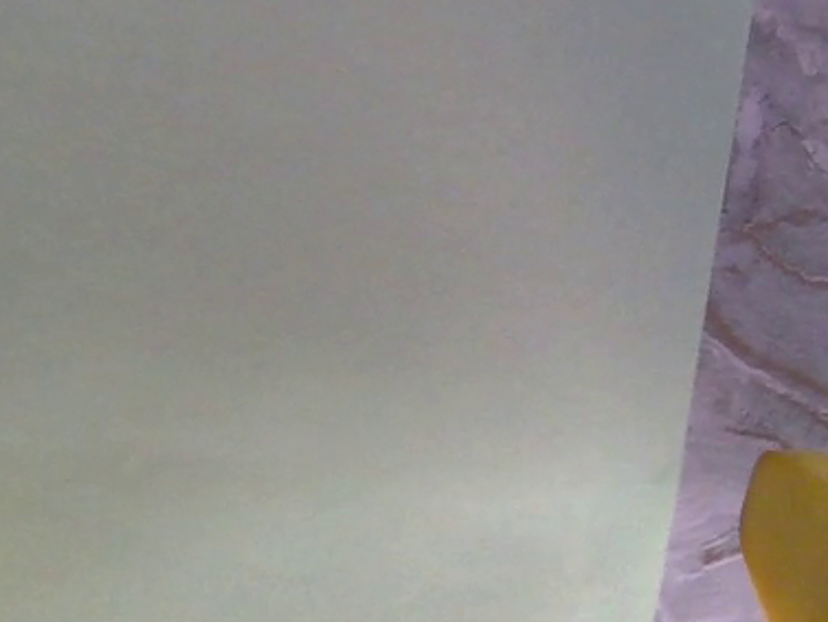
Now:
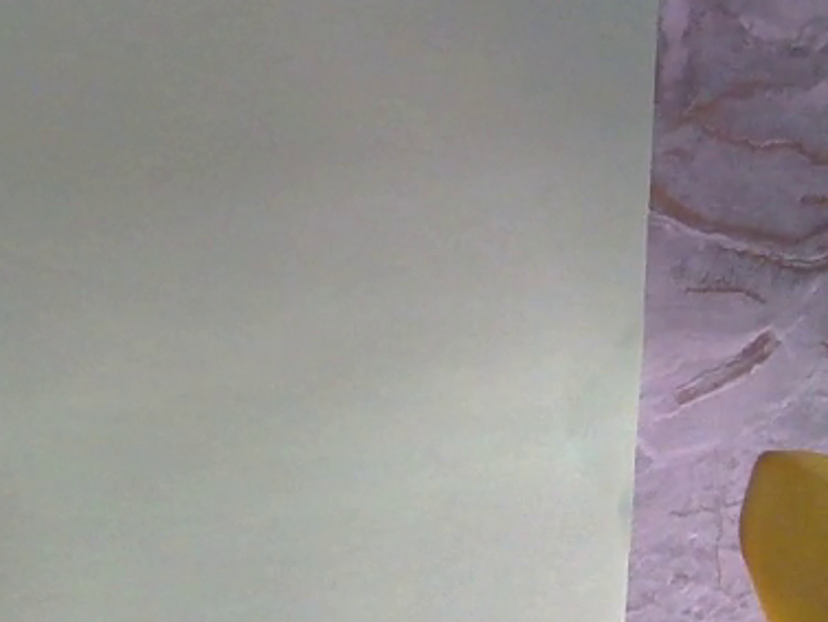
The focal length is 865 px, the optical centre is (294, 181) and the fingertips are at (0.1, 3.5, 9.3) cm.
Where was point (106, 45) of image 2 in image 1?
[166, 0]
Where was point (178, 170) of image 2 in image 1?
[215, 170]
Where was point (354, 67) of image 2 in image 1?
[433, 96]
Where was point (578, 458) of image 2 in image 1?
[594, 616]
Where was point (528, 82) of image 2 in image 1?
[604, 157]
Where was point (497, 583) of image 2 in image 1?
out of view
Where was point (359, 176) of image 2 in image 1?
[413, 224]
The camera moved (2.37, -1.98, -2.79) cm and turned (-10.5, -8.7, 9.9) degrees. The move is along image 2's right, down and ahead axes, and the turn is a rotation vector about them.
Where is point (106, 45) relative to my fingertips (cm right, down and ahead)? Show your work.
Same point in image 1: (166, 0)
Lens distortion: small
Without the rotation = (166, 0) rotated by (10.5, 8.7, -9.9) degrees = (250, -155)
Parallax in y = -155 - 45 = -200 px
Pixels from centre = -155 - 181 = -336 px
Depth = (focal length * move down - pixels from centre * move ahead) / parallax = (865 * (-1.98) - (-336) * (-2.79)) / (-200) = (-1712.7 - 937.44) / (-200) = -2650.14 / (-200) = 13.3 cm
Right of the camera = (x - centre x) * depth / focal length = (106 - 294) * 13.3 / 865 = -2.9 cm
Down from the camera = (y - centre y) * depth / focal length = (45 - 181) * 13.3 / 865 = -2.1 cm
Offset = (right, down, depth) - fingertips = (-2.9, -2.1, 13.3) - (0.1, 3.5, 9.3) = (-3.0, -5.6, 4.0) cm
If I closed now, would that point be between the fingertips? no
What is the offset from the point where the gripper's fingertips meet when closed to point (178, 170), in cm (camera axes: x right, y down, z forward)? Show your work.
Same point in image 1: (215, 170)
Lens distortion: small
Without the rotation = (215, 170) rotated by (10.5, 8.7, -9.9) degrees = (331, 13)
Parallax in y = 13 - 170 = -157 px
Pixels from centre = 13 - 181 = -168 px
Depth = (focal length * move down - pixels from centre * move ahead) / parallax = (865 * (-1.98) - (-168) * (-2.79)) / (-157) = (-1712.7 - 468.72) / (-157) = -2181.42 / (-157) = 13.9 cm
Right of the camera = (x - centre x) * depth / focal length = (178 - 294) * 13.9 / 865 = -1.9 cm
Down from the camera = (y - centre y) * depth / focal length = (170 - 181) * 13.9 / 865 = -0.2 cm
Offset = (right, down, depth) - fingertips = (-1.9, -0.2, 13.9) - (0.1, 3.5, 9.3) = (-2.0, -3.7, 4.6) cm
If I closed now, would that point be between the fingertips? no
